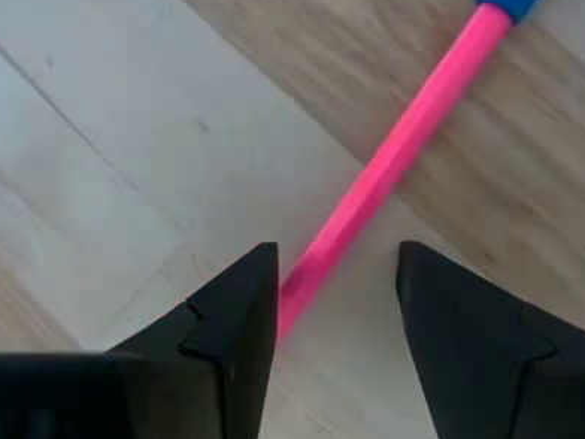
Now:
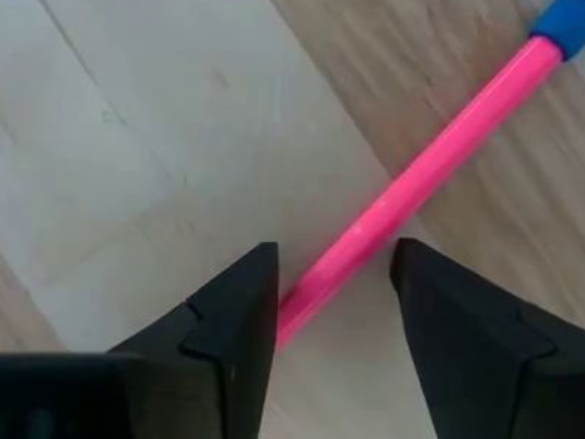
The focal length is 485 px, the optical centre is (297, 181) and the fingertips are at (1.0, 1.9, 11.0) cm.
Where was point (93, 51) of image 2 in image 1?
[93, 129]
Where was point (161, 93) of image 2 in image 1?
[157, 151]
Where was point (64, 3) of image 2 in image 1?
[61, 94]
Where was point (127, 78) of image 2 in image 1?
[126, 145]
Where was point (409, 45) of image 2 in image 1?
[367, 49]
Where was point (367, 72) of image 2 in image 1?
[331, 83]
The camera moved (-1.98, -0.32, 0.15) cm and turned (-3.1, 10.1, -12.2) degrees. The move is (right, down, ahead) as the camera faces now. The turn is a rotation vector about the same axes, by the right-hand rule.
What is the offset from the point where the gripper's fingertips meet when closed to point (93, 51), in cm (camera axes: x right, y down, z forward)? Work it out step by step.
Match in image 1: (93, 129)
Lens distortion: small
Without the rotation = (93, 129) rotated by (3.1, -10.1, 12.2) degrees = (2, 40)
Shift in x = 2 - 93 = -91 px
Pixels from centre = 2 - 297 = -295 px
Depth = (focal length · move right - pixels from centre · move ahead) / shift = (485 · (-1.98) - (-295) · 0.15) / (-91) = (-960.3 - (-44.25)) / (-91) = -916.05 / (-91) = 10.1 cm
Right of the camera = (x - centre x) · depth / focal length = (93 - 297) · 10.1 / 485 = -4.2 cm
Down from the camera = (y - centre y) · depth / focal length = (51 - 181) · 10.1 / 485 = -2.7 cm
Offset = (right, down, depth) - fingertips = (-4.2, -2.7, 10.1) - (1.0, 1.9, 11.0) = (-5.2, -4.6, -0.9) cm
Would the fingertips close on that exact spot? no
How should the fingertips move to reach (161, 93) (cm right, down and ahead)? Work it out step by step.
Match in image 1: (157, 151)
Lens distortion: small
Without the rotation = (157, 151) rotated by (3.1, -10.1, 12.2) degrees = (71, 81)
Shift in x = 71 - 161 = -90 px
Pixels from centre = 71 - 297 = -226 px
Depth = (focal length · move right - pixels from centre · move ahead) / shift = (485 · (-1.98) - (-226) · 0.15) / (-90) = (-960.3 - (-33.9)) / (-90) = -926.4 / (-90) = 10.3 cm
Right of the camera = (x - centre x) · depth / focal length = (161 - 297) · 10.3 / 485 = -2.9 cm
Down from the camera = (y - centre y) · depth / focal length = (93 - 181) · 10.3 / 485 = -1.9 cm
Offset = (right, down, depth) - fingertips = (-2.9, -1.9, 10.3) - (1.0, 1.9, 11.0) = (-3.9, -3.8, -0.7) cm
Would the fingertips close on that exact spot? no
